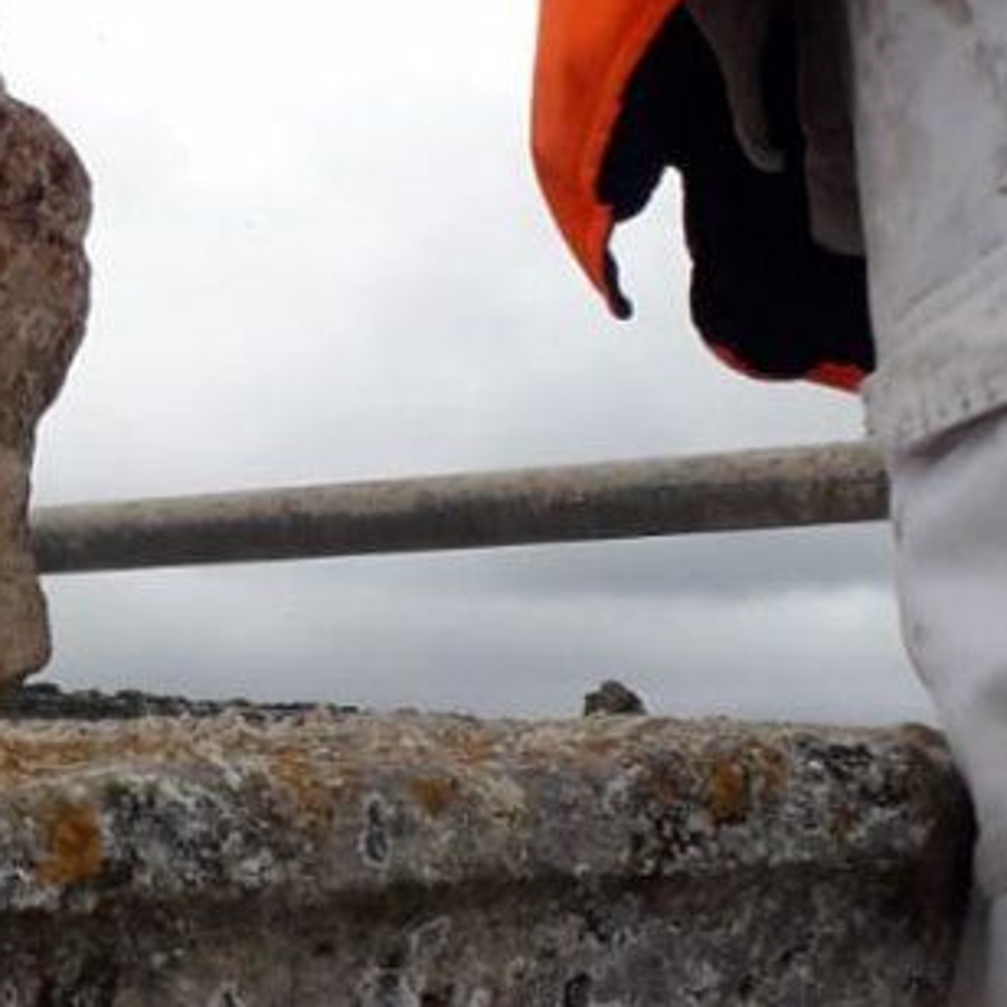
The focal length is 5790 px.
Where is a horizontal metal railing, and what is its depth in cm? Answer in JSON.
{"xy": [469, 511], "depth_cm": 459.0}
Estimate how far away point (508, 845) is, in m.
1.909
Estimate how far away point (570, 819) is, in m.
1.933
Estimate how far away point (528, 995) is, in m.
1.931
